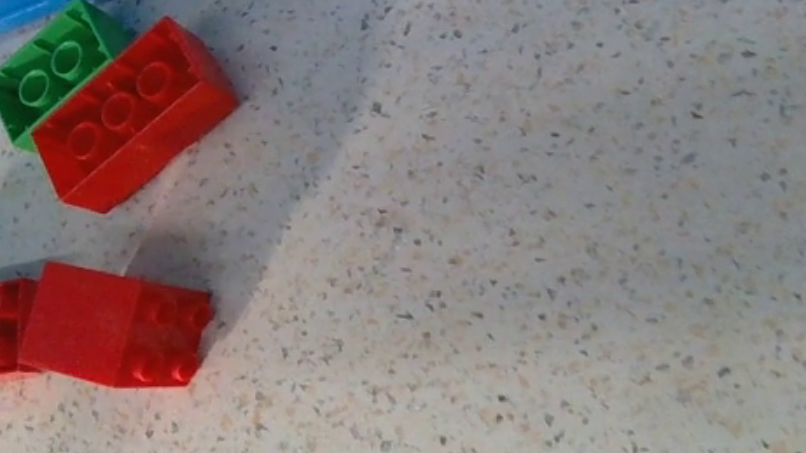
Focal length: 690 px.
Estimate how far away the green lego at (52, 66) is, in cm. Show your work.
Actual span ≈ 5.2 cm
Edge pixels: (2, 124), (101, 11)
Span in the image = sqrt((101 - 2)^2 + (124 - 11)^2) = 150 px
Distance from the camera = focal length * actual span / span in the image = 690 * 5.2 / 150 = 23.9 cm
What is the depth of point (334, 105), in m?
0.227
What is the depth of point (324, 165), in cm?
22.4
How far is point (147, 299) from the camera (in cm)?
20.0
